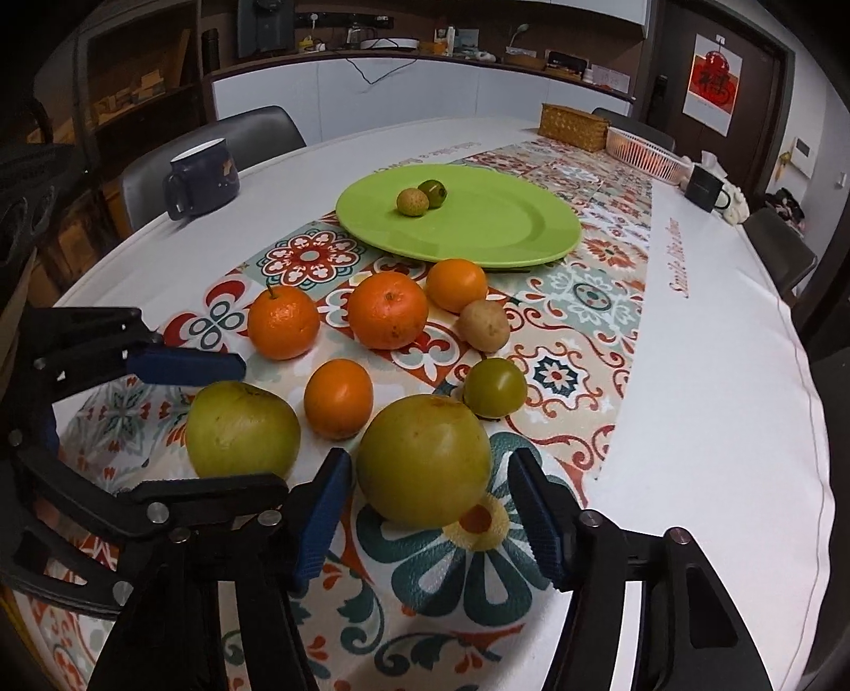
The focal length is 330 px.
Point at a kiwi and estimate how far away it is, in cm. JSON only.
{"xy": [482, 322], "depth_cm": 16.3}
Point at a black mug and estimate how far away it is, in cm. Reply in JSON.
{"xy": [202, 180], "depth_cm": 27.1}
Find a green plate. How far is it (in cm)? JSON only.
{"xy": [494, 219], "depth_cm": 27.4}
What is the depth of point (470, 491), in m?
0.099
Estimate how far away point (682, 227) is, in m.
0.372
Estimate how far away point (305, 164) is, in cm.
40.7
